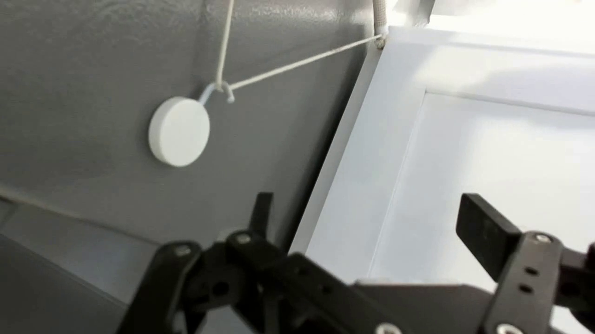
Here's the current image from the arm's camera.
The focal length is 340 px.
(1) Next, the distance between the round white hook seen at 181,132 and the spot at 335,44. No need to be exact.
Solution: 0.20 m
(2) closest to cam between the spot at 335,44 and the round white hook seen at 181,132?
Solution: the round white hook seen at 181,132
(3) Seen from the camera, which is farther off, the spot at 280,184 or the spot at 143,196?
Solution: the spot at 280,184
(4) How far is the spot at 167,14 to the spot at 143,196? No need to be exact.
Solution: 0.08 m
